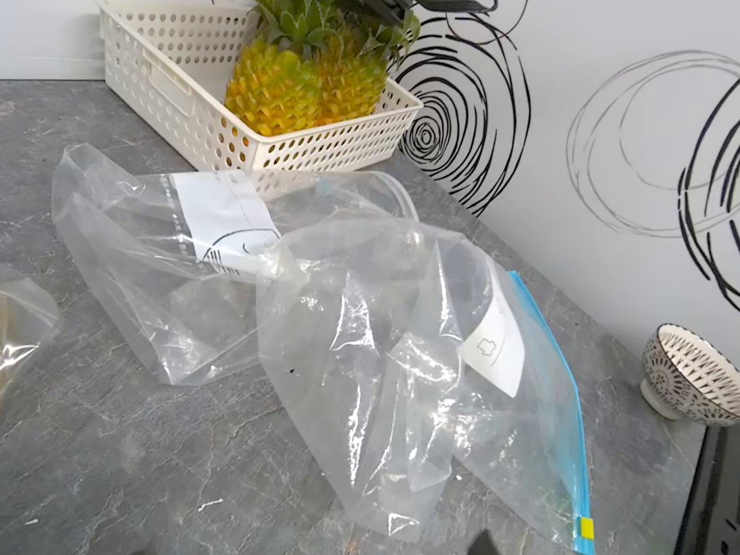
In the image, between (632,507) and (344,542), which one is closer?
(344,542)

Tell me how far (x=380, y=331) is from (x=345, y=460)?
7.1 cm

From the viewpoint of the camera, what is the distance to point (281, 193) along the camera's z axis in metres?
0.489

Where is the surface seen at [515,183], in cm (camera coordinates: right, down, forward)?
(20.6, -12.5, 71.0)

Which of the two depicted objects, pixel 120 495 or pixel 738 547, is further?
pixel 738 547

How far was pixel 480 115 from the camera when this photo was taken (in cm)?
71.9

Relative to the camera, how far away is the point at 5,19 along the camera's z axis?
437mm

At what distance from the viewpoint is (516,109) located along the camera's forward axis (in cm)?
68.6

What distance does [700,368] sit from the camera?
1.861 feet

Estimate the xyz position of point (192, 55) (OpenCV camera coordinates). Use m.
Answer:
(-0.234, -0.270, 0.586)

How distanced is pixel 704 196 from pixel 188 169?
583 mm

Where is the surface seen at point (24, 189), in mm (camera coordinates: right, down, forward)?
(-288, -69, 347)

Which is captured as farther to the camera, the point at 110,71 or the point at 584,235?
the point at 584,235

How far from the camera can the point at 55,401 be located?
0.808ft

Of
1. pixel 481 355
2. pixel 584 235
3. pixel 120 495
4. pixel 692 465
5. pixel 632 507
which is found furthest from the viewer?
pixel 584 235

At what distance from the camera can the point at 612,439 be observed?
46.9 cm

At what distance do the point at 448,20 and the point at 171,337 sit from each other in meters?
0.633

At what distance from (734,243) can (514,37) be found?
35.6 cm

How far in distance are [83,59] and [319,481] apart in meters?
0.530

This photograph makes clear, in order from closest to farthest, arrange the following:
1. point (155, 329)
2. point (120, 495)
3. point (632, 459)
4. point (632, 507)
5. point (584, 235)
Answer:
point (120, 495) < point (155, 329) < point (632, 507) < point (632, 459) < point (584, 235)

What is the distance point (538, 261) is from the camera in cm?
71.4

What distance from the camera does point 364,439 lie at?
0.241 meters

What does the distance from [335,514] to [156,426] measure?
0.414ft
